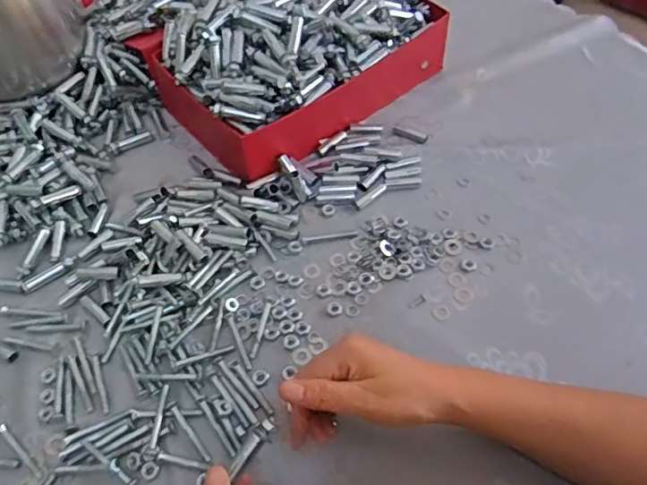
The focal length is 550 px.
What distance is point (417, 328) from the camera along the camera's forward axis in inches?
19.20

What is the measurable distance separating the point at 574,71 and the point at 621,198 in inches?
8.30

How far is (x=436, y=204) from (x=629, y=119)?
0.265m

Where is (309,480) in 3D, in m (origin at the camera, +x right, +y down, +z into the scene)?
(-0.011, 0.179, 0.414)

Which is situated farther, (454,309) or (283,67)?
(283,67)

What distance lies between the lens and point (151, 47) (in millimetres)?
618

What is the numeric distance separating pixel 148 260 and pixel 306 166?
0.192m

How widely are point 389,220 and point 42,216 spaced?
0.354 m

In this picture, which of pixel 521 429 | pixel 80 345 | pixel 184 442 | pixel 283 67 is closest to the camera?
pixel 521 429

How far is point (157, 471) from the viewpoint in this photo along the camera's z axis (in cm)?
42.4

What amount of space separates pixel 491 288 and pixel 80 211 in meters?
0.421

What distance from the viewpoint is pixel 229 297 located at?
0.506 meters

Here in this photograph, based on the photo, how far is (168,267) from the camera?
0.520m

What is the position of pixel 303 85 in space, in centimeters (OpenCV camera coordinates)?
(-2.0, -15.9, 55.8)

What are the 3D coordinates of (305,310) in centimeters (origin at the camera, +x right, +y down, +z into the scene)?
(-1.6, 6.2, 49.9)

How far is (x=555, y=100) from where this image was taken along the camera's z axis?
65.9 cm

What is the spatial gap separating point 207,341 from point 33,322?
6.51 inches

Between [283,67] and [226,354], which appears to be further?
[283,67]

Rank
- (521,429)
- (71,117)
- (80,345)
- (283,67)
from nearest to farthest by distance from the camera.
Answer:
(521,429)
(80,345)
(283,67)
(71,117)

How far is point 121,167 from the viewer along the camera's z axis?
0.610 meters

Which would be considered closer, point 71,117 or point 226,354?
point 226,354

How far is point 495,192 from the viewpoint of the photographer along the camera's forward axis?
576 mm

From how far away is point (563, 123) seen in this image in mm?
639
